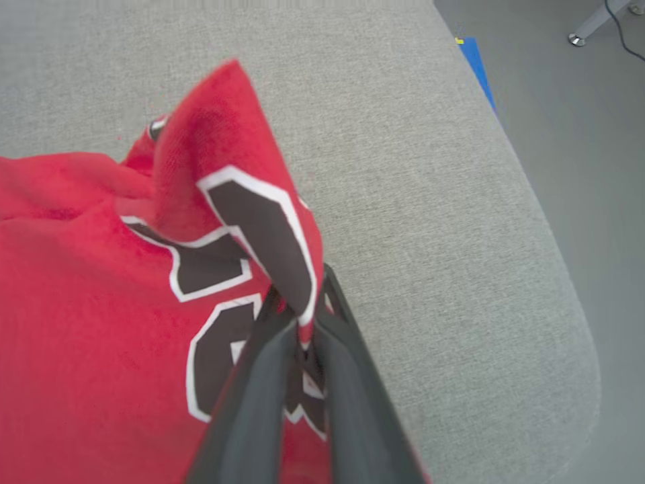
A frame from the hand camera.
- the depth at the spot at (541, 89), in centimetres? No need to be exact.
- Depth: 95 centimetres.
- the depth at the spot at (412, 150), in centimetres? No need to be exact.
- Depth: 23 centimetres.
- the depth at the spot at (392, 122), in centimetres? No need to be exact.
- Depth: 23 centimetres.
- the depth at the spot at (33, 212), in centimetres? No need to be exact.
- Depth: 16 centimetres.
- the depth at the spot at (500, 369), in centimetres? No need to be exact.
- Depth: 19 centimetres.
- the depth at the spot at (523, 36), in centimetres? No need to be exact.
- Depth: 100 centimetres.
